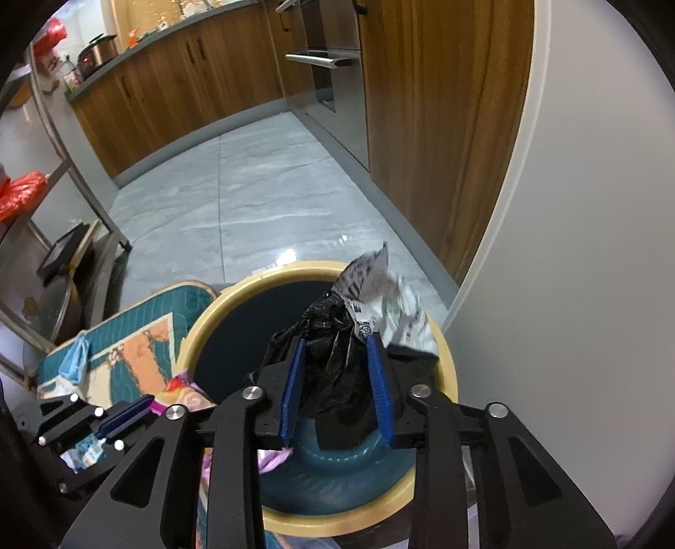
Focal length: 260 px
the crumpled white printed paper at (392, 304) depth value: 140 millimetres
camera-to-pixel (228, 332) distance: 263 millimetres
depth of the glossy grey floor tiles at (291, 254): 639 millimetres
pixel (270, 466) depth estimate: 149 millimetres
